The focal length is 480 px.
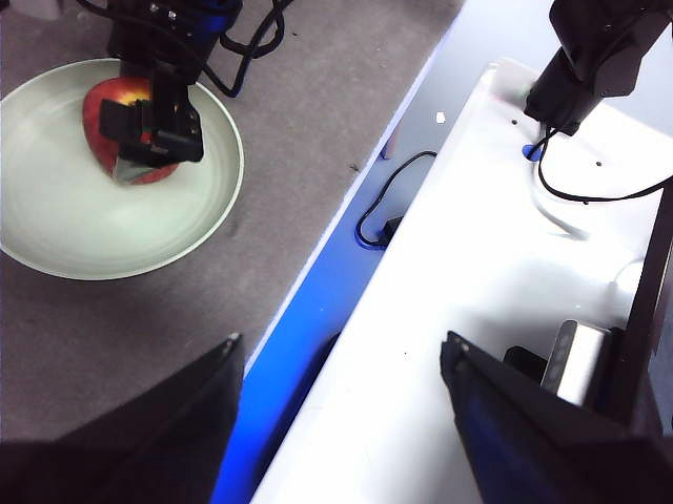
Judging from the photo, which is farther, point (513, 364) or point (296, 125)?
point (296, 125)

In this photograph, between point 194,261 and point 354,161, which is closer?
point 194,261

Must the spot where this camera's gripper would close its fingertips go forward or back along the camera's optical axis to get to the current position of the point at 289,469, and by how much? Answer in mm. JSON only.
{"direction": "forward", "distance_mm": 191}

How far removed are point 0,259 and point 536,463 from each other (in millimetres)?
392

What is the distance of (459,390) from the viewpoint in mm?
118

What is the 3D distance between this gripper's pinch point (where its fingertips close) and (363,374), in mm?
234

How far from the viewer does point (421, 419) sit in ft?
1.157

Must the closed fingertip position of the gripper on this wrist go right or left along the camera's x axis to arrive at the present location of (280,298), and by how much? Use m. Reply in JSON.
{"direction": "left", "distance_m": 0.050}

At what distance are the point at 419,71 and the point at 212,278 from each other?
29.1 cm

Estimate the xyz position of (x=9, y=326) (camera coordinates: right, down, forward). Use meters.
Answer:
(-0.233, 0.051, 0.334)

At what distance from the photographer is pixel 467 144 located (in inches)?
17.68

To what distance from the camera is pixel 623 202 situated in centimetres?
45.1

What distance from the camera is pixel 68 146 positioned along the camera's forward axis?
382 millimetres

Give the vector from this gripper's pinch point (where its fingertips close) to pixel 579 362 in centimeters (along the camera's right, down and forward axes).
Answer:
(13.9, 3.8, 14.9)

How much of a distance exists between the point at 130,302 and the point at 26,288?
0.073 m

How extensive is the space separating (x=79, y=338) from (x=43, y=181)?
12.7cm

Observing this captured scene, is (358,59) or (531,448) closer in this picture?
(531,448)

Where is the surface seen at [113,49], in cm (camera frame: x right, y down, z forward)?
(-16.1, -14.2, 33.4)

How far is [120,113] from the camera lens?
32.0 centimetres

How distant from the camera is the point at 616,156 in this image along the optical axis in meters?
0.468

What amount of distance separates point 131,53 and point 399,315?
0.888ft

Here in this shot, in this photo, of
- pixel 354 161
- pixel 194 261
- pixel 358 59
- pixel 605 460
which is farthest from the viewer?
pixel 358 59

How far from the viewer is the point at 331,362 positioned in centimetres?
35.6

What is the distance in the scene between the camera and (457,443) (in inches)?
13.80

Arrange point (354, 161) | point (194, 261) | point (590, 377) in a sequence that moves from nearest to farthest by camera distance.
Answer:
point (590, 377) < point (194, 261) < point (354, 161)

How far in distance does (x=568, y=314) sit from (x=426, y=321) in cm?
12.4

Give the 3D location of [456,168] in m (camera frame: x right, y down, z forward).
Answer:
(0.103, -0.077, 0.438)
